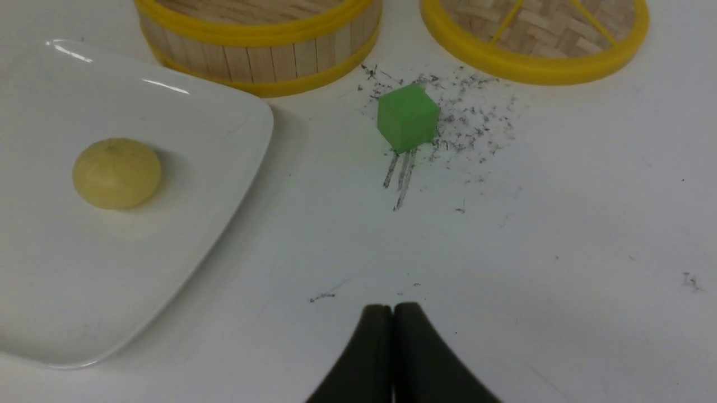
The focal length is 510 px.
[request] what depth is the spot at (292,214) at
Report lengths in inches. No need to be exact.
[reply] Close to 14 inches.
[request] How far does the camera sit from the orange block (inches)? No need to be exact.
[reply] No orange block in view, so I can't say.
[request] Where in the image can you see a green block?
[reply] (406,115)
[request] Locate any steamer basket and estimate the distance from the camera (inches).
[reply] (258,56), 16 inches
